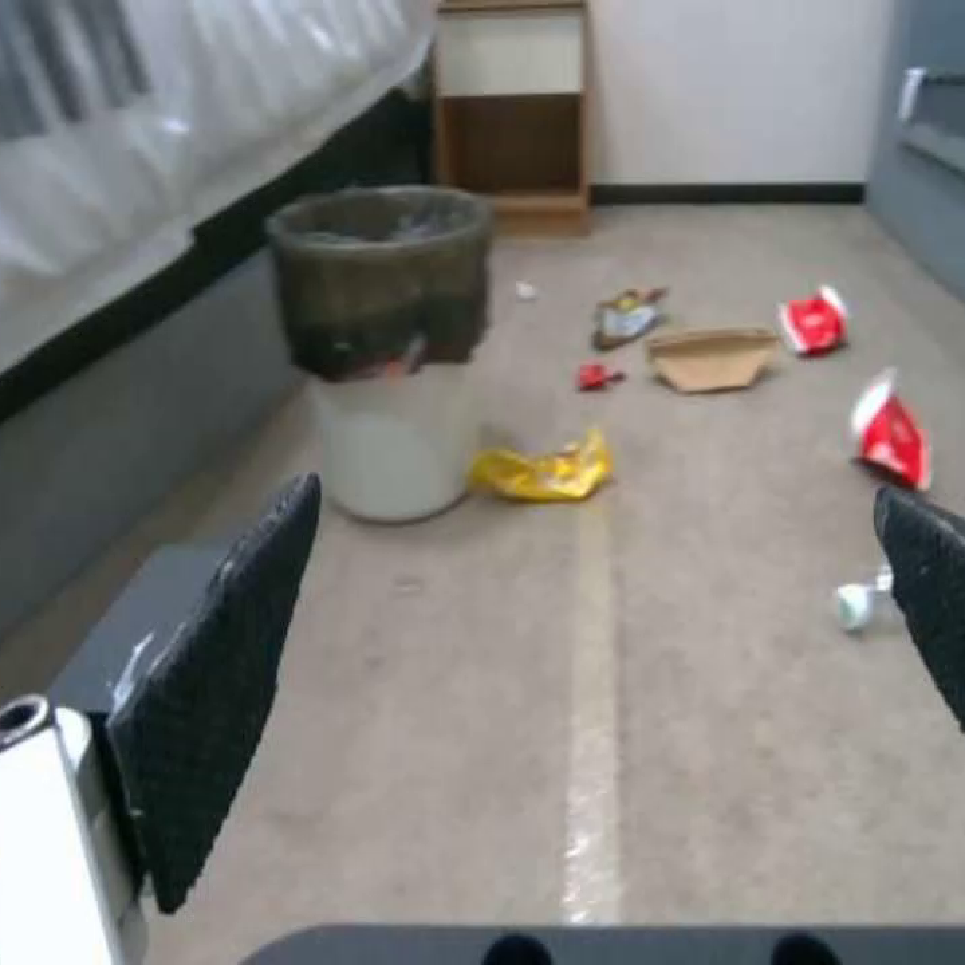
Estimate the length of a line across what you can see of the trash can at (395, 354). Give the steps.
Actual size ~ 20.0 cm
Opposite edges: (291, 354), (472, 354)
Apparent size = 472 - 291 = 181 px
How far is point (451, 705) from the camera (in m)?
0.576
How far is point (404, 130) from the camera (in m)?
1.587
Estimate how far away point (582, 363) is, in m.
1.117
